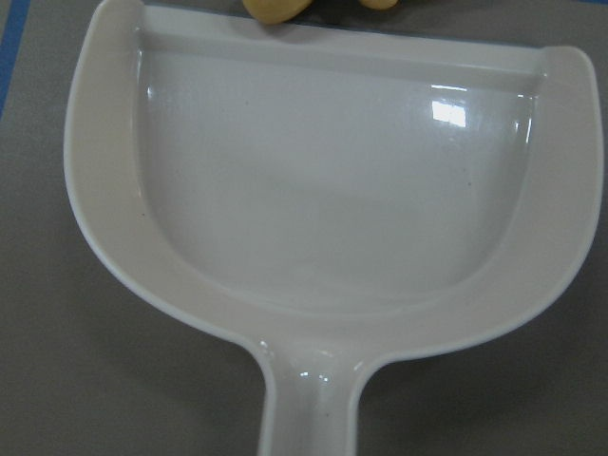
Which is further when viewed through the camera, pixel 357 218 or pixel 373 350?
pixel 357 218

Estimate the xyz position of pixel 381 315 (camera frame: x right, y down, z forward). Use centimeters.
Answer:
(3.6, 4.0, 20.7)

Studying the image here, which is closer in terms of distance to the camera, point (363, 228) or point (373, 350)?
point (373, 350)

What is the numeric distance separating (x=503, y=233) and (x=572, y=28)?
0.12 m

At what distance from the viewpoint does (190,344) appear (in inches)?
8.23

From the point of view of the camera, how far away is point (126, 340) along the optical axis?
20.9 centimetres

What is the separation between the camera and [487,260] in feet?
0.70

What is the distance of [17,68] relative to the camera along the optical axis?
0.23 m

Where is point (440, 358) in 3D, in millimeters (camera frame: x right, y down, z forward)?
(64, 61, 209)

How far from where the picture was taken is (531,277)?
0.18 m

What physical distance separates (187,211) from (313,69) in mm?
98

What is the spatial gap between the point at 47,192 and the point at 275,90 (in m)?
0.13

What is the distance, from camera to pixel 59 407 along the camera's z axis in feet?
0.67

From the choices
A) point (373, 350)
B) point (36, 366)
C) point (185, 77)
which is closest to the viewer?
point (373, 350)

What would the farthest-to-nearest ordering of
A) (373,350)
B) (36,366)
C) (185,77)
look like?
1. (185,77)
2. (36,366)
3. (373,350)

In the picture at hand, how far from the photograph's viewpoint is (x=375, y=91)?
0.23 meters

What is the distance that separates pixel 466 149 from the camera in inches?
8.88

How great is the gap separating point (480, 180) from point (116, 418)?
0.684ft

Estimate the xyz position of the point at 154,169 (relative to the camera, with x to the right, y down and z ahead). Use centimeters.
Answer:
(-7.5, -3.0, 22.0)

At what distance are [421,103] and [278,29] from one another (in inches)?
3.30

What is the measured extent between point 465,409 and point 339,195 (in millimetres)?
118

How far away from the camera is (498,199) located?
22.1 centimetres
